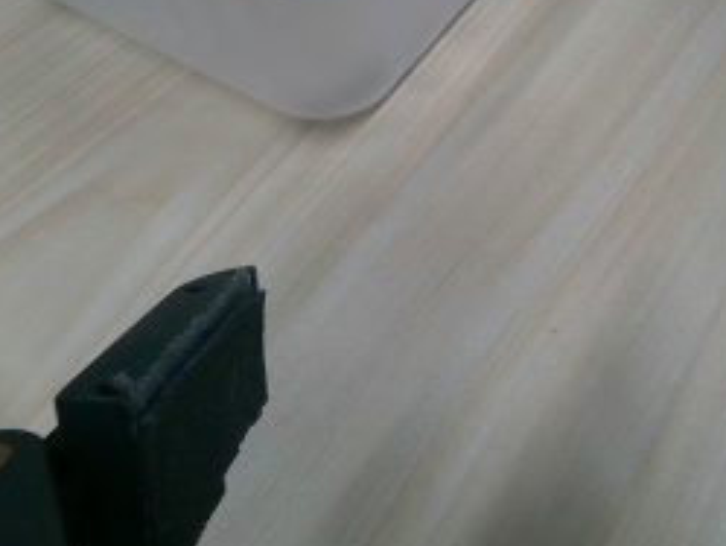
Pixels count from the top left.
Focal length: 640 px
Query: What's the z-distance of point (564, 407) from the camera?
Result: 13.6 centimetres
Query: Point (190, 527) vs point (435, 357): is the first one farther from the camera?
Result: nope
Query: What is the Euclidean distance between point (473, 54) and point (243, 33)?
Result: 7.1 centimetres
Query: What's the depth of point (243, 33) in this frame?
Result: 15.2 centimetres
